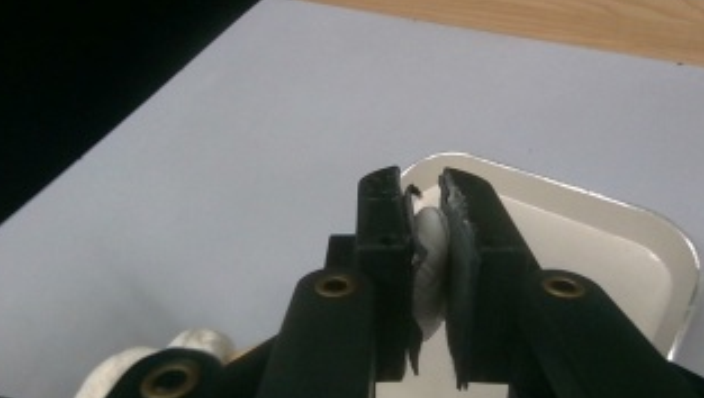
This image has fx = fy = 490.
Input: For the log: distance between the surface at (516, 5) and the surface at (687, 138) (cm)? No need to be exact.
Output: The 3D distance between the surface at (516, 5) and the surface at (687, 138) comes to 20 cm.
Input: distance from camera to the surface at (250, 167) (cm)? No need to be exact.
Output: Seen from the camera, the surface at (250, 167) lies at a depth of 36 cm.
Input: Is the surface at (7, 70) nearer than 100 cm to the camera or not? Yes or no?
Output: Yes
